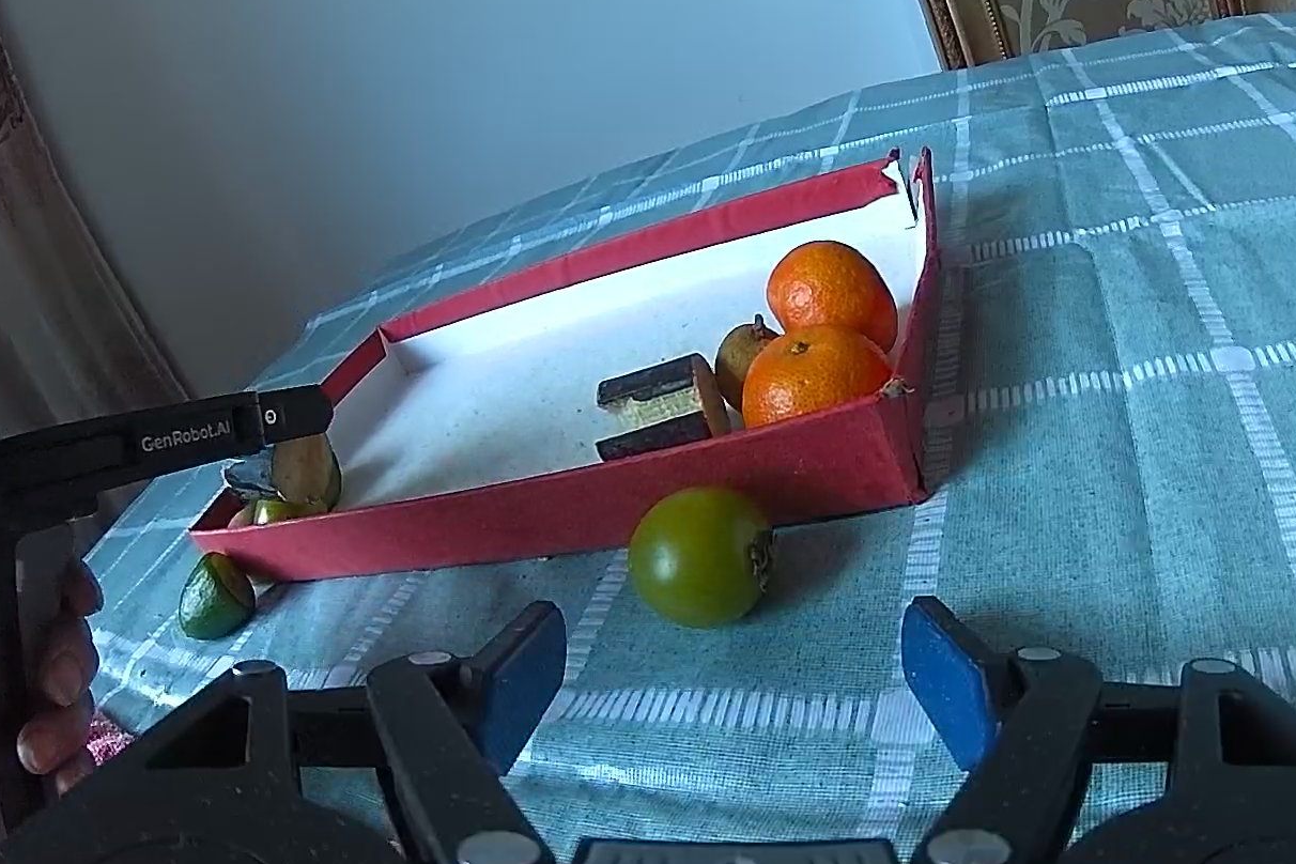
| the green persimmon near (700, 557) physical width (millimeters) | 34 |
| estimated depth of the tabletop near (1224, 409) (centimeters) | 18 |
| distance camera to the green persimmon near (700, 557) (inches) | 7 |
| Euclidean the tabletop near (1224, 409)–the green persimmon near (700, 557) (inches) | 6 |
